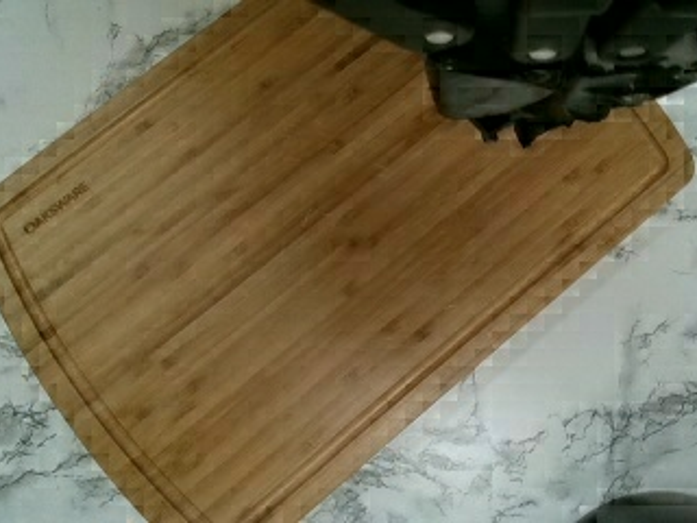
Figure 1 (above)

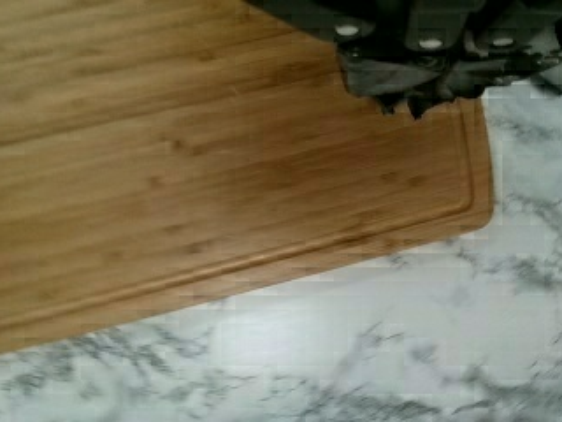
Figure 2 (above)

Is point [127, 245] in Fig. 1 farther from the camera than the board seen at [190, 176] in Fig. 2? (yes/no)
yes

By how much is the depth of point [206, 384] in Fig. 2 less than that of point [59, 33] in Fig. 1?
11.6 cm

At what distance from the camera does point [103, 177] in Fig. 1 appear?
~46.2 cm

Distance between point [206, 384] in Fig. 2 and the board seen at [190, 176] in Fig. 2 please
~14.1 cm

